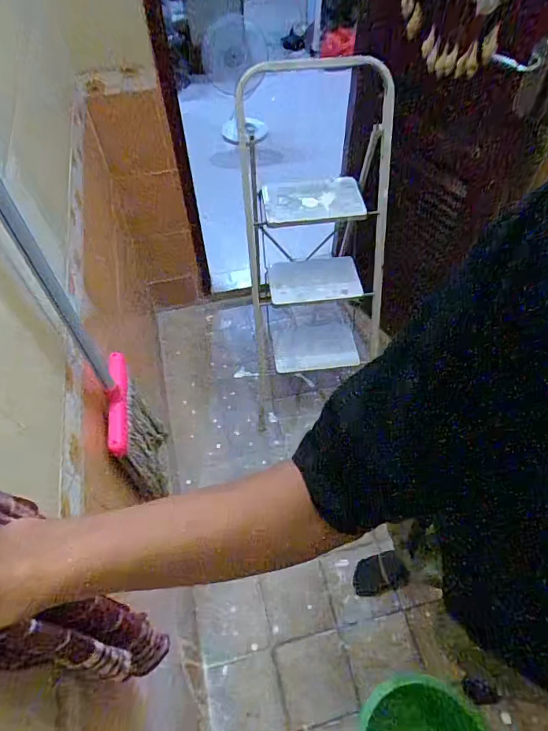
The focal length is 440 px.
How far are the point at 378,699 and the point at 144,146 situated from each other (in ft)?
5.187

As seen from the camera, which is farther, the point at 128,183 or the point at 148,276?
the point at 148,276

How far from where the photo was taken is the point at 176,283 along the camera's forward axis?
6.067 ft

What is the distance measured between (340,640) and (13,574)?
1.283 m

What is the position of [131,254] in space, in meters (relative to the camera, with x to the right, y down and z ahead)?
(-0.529, -0.409, 1.627)

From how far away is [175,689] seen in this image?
1145 mm

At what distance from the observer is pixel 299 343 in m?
1.769

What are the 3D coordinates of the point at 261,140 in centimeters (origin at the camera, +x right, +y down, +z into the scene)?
(-5.7, -105.8, 206.9)

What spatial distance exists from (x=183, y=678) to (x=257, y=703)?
0.688 feet

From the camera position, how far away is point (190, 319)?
73.58 inches

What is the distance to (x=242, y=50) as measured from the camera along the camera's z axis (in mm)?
1694

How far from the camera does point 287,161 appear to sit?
7.620ft

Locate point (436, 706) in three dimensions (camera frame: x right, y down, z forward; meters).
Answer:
(0.366, 0.768, 0.990)

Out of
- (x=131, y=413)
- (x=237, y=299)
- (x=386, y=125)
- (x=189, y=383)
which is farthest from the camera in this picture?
(x=237, y=299)

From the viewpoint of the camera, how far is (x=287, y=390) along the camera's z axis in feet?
5.493

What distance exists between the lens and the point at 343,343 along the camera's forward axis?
177.8 cm

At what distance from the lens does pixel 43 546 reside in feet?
0.800

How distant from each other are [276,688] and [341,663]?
0.626 feet

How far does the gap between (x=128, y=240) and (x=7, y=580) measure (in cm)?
154.3

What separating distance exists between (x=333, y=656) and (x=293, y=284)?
1101 mm

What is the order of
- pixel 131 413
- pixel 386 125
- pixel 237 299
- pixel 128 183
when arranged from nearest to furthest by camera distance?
1. pixel 131 413
2. pixel 386 125
3. pixel 128 183
4. pixel 237 299

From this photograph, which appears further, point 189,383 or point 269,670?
point 189,383

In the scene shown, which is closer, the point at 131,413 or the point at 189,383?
the point at 131,413
